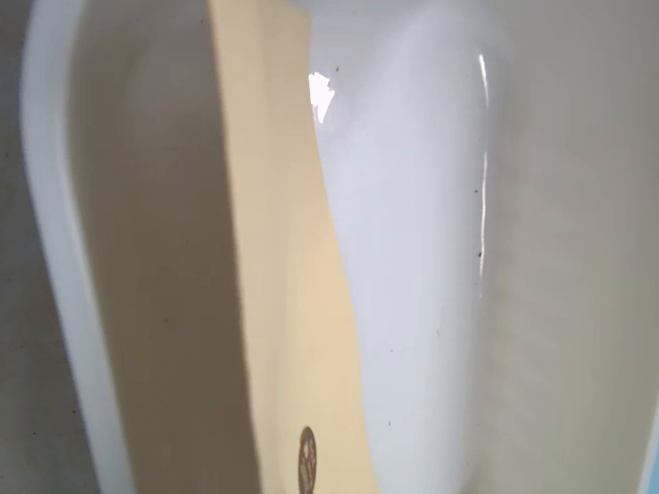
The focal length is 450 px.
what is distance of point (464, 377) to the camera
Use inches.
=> approximately 8.5 in
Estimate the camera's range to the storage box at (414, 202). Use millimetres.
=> approximately 191 mm
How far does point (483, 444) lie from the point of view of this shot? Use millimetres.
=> approximately 224 mm
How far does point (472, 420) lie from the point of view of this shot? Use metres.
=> approximately 0.222 m
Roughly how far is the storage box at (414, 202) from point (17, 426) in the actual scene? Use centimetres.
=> approximately 20.7 cm
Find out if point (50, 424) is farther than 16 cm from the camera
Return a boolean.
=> true
